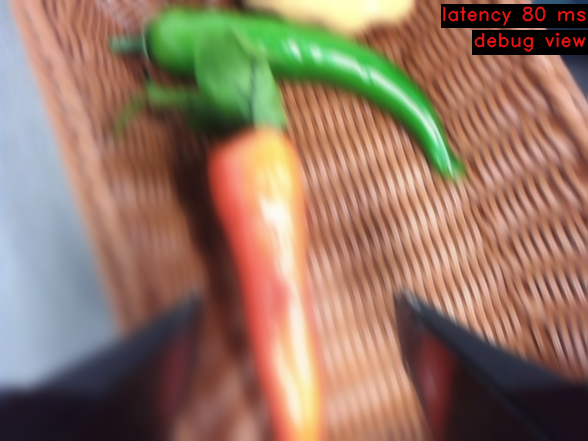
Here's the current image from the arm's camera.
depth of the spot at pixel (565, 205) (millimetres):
180
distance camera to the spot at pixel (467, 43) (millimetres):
199
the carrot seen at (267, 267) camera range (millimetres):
168
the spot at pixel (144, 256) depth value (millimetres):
152
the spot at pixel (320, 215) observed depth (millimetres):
209
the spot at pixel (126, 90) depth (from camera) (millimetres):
190
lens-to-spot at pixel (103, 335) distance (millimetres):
203
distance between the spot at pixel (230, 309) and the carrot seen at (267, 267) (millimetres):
34
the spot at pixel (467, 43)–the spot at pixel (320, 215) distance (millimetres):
108
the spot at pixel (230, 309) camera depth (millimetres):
188
